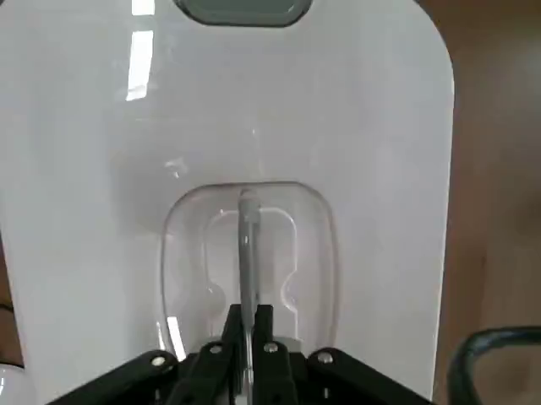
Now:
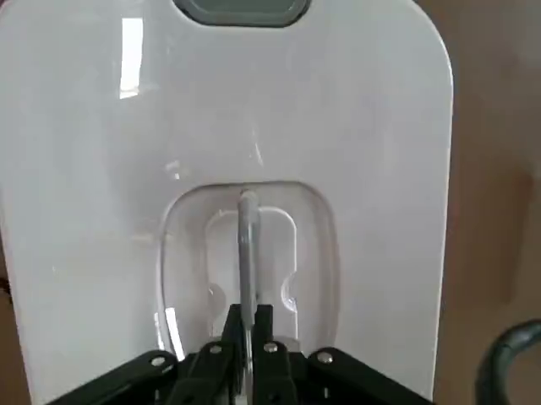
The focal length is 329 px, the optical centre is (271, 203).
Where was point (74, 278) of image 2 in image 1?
hidden
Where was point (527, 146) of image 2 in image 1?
[483, 232]
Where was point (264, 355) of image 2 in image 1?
on the gripper
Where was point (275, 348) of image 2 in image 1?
on the gripper
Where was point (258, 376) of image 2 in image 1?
on the gripper
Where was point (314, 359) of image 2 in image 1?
on the gripper
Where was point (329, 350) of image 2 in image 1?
on the gripper
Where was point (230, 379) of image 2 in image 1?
on the gripper
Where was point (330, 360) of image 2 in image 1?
on the gripper
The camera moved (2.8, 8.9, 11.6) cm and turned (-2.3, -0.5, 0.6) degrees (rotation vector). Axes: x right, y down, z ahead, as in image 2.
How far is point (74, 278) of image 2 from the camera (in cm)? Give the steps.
Same point in image 1: hidden, so can't triangulate
Depth by eye ≈ 15.6 cm
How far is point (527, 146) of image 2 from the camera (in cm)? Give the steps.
Same point in image 1: (483, 232)
Lens distortion: small
With the camera's turn undone = (483, 232) rotated by (2.3, 0.5, -0.6) degrees = (487, 217)
Disparity in y = 217 − 146 = 71 px
Pixels from centre = 217 − 203 = 14 px
Depth = (focal length × move down − pixels from centre × move ahead) ÷ disparity = (329 × 8.9 − 14 × 11.6) ÷ 71 = (2928.1 − 162.4) ÷ 71 = 2765.7 ÷ 71 = 39.0 cm
